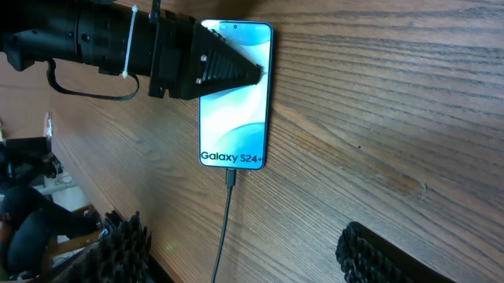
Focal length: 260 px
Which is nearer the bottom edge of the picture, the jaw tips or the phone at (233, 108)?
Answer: the jaw tips
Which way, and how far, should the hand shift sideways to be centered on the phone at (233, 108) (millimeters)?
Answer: 19 left
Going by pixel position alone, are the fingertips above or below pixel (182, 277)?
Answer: above
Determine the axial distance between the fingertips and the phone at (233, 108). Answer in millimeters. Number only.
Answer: 198
